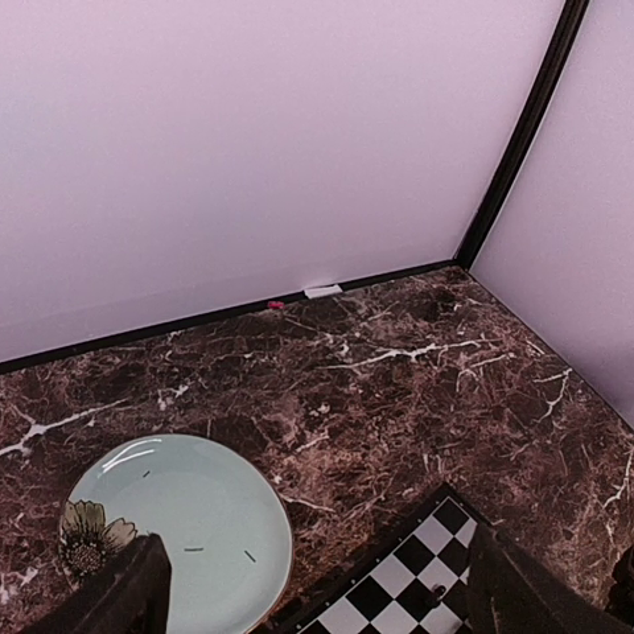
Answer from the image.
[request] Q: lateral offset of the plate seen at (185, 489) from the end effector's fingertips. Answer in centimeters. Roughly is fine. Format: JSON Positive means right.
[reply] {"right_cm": -11}
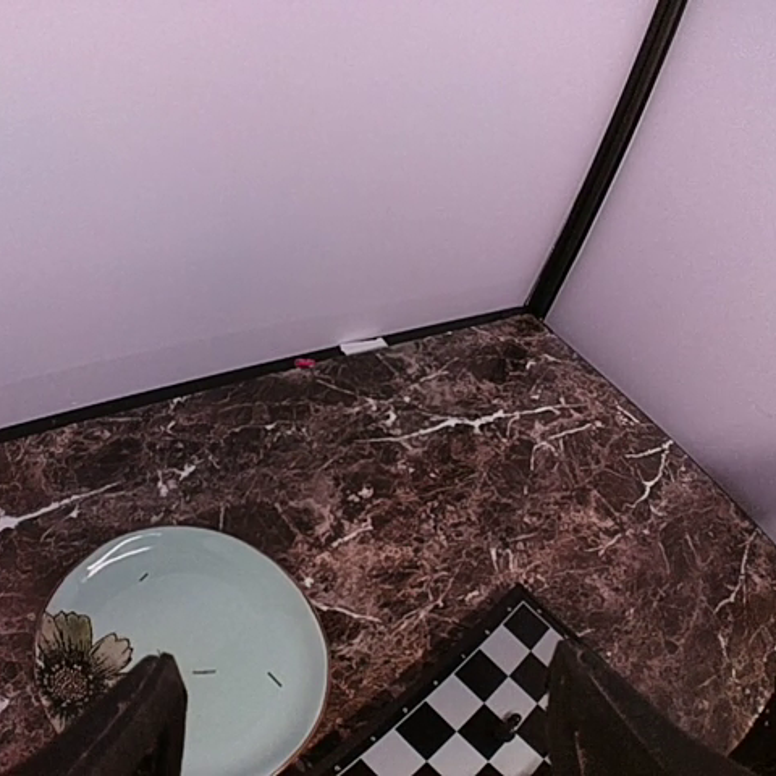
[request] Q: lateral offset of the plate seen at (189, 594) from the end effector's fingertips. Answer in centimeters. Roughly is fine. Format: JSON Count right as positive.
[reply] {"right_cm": -12}
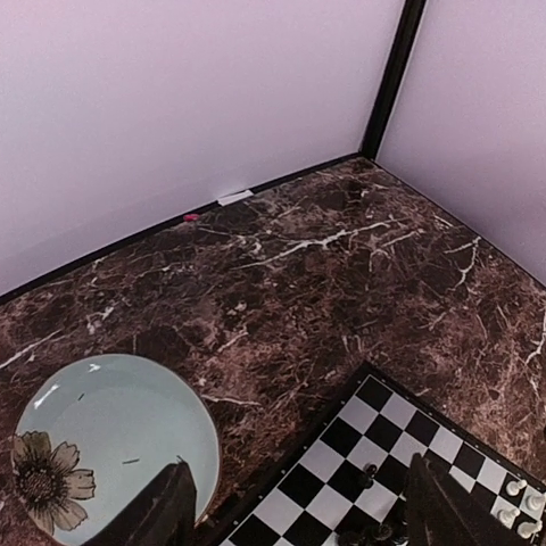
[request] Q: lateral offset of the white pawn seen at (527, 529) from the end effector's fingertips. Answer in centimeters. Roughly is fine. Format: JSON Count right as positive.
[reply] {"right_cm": 23}
